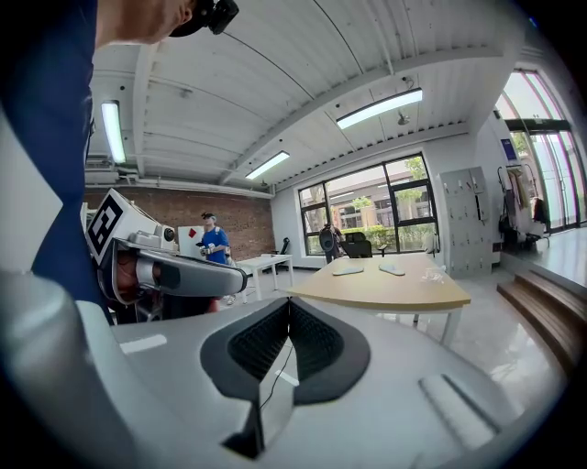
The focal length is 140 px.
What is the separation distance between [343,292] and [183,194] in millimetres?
3618

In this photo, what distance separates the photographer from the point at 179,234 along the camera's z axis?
83.08 inches

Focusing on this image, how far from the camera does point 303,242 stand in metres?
4.17

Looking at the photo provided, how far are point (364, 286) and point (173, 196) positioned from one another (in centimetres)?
372.3

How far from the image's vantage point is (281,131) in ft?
5.79

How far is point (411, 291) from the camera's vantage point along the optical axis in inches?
20.63

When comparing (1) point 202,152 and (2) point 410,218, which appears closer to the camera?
(1) point 202,152

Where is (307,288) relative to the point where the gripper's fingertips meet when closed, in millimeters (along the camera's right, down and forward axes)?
(108, 328, 740)

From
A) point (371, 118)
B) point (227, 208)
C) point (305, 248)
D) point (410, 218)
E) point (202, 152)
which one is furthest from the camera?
point (305, 248)

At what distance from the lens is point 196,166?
247.7 cm

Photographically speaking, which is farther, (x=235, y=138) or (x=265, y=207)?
(x=265, y=207)

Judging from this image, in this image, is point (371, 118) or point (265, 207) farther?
point (265, 207)

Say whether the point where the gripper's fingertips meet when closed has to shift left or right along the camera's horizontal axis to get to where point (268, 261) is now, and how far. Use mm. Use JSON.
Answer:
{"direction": "left", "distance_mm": 356}

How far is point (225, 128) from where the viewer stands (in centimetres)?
168.9

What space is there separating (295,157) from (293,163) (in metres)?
0.29

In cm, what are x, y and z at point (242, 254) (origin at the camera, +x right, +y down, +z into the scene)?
(-139.8, 70.9, 374.3)

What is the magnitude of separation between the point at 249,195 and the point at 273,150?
5.709ft

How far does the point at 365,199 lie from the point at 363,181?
17.49 inches

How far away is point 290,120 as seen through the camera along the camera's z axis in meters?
1.64

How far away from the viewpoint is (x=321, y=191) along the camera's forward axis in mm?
3851

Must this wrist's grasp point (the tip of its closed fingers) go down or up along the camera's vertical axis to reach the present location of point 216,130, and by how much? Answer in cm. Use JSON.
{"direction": "up", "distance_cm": 155.8}

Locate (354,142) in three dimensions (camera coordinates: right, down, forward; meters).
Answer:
(1.284, -1.787, 2.420)

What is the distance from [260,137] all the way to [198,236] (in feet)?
7.09

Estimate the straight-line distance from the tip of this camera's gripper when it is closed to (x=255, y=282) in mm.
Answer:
1920

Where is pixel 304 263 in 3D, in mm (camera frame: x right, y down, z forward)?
(382, 1013, 3993)

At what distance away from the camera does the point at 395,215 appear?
262.8 cm

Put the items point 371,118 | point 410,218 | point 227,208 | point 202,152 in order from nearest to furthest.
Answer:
point 371,118
point 202,152
point 410,218
point 227,208
